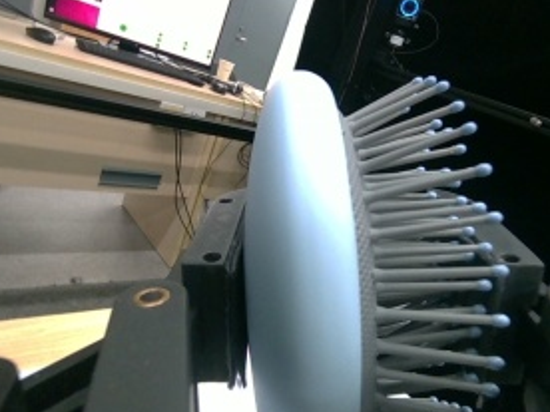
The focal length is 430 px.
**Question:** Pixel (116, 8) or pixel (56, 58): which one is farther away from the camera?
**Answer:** pixel (116, 8)

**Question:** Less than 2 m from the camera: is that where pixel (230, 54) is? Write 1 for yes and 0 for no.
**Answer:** 0

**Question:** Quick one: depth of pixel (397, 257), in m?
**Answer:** 0.09

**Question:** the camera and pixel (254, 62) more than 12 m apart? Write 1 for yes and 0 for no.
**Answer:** 0

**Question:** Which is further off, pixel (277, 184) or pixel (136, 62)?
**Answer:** pixel (136, 62)

